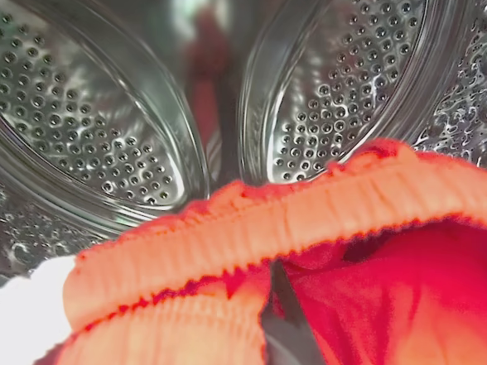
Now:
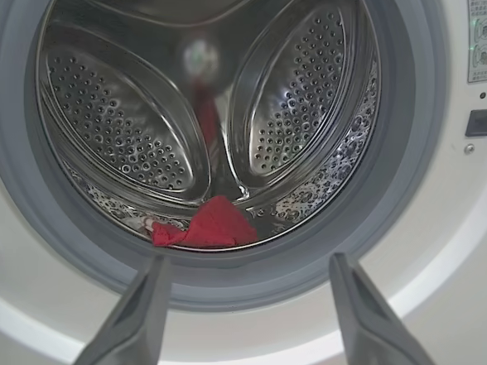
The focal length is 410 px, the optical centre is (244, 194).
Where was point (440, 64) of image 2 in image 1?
out of view
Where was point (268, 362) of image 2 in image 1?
out of view
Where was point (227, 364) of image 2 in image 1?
out of view
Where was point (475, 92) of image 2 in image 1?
out of view
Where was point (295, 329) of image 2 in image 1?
out of view
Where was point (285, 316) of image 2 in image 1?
out of view
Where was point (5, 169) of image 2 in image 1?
out of view
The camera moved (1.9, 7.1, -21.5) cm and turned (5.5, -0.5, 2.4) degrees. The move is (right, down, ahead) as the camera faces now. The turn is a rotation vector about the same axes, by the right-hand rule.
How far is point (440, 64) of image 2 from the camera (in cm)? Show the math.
In image 1: out of view, so can't triangulate
Estimated depth: about 27.6 cm
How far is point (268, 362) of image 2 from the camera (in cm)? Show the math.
In image 1: out of view, so can't triangulate
Estimated depth: about 38.9 cm
